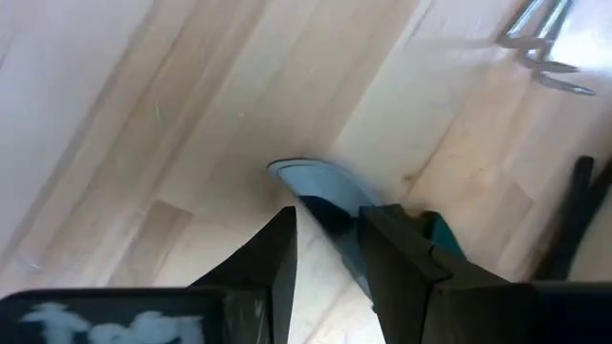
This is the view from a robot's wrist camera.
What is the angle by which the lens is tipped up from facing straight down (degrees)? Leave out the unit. 28
